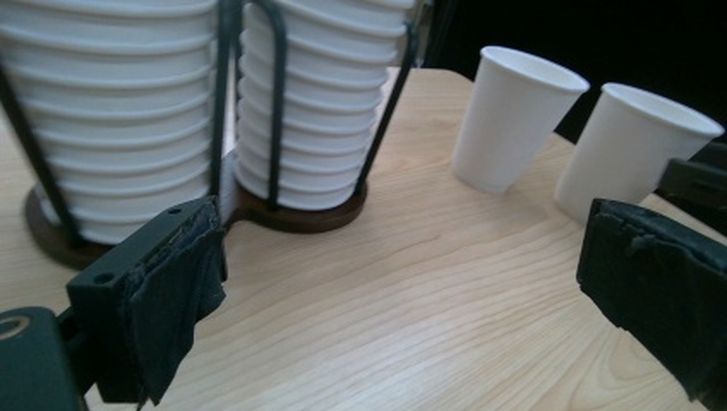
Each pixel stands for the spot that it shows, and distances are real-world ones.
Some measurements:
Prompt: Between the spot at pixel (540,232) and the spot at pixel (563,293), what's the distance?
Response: 69 millimeters

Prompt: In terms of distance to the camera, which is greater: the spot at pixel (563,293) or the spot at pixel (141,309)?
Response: the spot at pixel (563,293)

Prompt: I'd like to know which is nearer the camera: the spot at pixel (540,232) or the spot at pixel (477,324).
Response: the spot at pixel (477,324)

